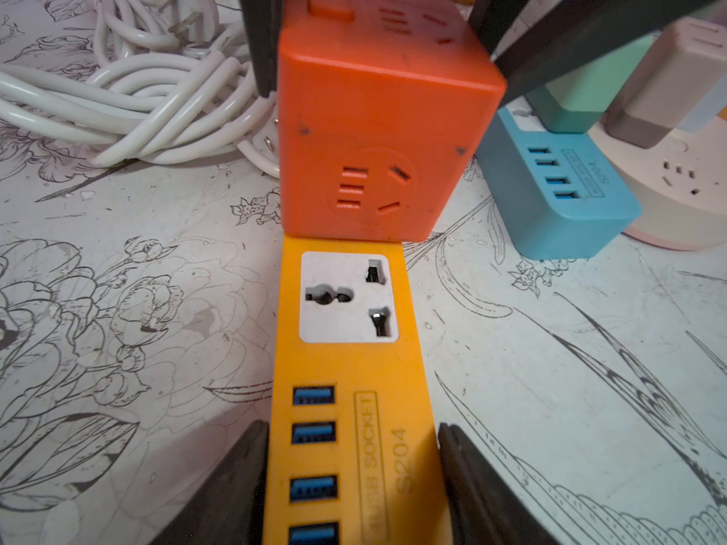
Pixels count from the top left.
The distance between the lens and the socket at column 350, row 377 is 8.4 centimeters.
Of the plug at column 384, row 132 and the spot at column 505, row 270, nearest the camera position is the plug at column 384, row 132.
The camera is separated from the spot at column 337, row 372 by 8.4 centimeters.
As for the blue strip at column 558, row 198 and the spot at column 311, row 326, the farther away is the blue strip at column 558, row 198.
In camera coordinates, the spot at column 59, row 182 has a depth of 15.9 centimeters.
